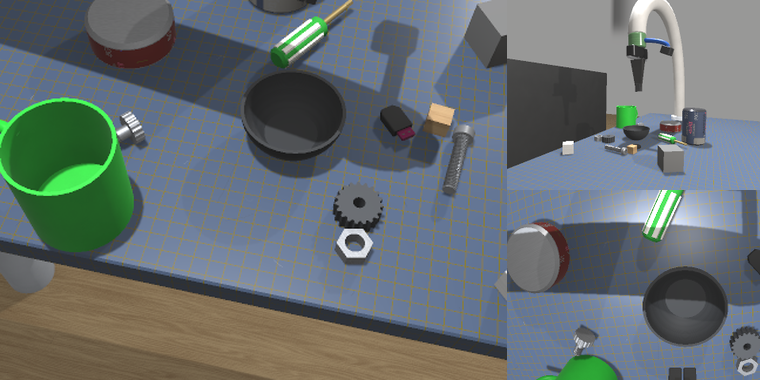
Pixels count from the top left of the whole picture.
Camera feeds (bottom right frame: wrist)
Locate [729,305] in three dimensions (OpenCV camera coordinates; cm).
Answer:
(11.5, 2.5, 27.6)

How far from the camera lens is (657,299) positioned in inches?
11.07

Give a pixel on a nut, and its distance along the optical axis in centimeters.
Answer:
(747, 367), 29.0 centimeters

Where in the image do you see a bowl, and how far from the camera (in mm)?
(684,307), 285 mm

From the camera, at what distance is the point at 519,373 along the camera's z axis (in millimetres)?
390

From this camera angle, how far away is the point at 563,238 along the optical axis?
290 mm

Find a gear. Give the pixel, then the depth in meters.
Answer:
(746, 338), 0.265 meters

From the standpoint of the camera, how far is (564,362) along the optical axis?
35.6 cm

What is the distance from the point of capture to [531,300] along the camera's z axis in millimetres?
336

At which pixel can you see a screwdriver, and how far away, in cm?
[665,204], 23.8 cm

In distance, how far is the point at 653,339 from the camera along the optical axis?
1.020 feet

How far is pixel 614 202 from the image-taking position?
0.893 ft

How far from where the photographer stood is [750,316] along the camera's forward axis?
274 millimetres
